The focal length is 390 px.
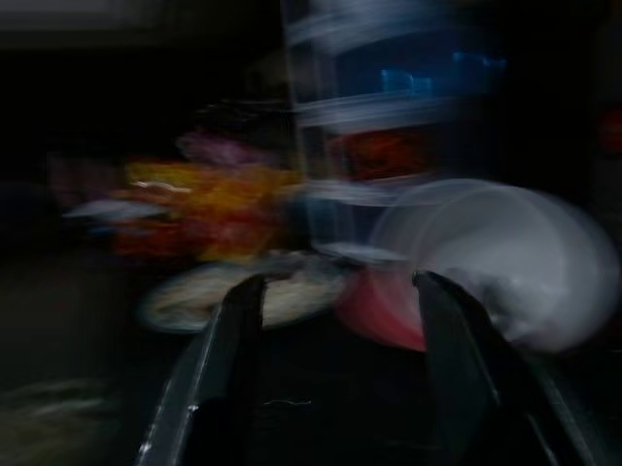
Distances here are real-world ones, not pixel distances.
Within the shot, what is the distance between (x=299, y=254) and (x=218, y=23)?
1.913 ft

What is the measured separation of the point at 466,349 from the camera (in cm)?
7.5

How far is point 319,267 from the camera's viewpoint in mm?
501

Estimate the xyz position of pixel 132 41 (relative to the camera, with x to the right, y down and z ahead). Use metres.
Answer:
(-0.373, -0.402, 0.851)

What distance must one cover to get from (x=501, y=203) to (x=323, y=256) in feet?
0.872

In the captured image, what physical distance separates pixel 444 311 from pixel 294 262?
1.404 feet

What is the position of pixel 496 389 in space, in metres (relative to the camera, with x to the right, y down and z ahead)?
(0.032, 0.027, 0.065)

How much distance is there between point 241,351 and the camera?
0.242 ft

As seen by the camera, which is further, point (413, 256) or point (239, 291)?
point (413, 256)

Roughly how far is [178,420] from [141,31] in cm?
95.6

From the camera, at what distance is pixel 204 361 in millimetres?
71

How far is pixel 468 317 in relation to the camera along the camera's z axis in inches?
3.15

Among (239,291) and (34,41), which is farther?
(34,41)

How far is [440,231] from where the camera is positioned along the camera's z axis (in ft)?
0.991

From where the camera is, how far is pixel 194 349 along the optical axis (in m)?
0.074

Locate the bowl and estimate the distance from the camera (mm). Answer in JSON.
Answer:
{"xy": [496, 257], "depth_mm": 281}

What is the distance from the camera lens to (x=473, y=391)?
0.229ft
